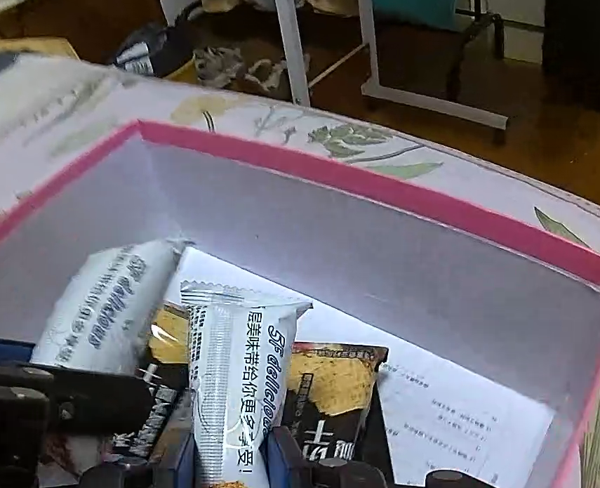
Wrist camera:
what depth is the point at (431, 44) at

133.6 cm.

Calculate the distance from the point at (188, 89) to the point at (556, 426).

52.3 cm.

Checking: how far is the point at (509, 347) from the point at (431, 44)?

127.3 cm.

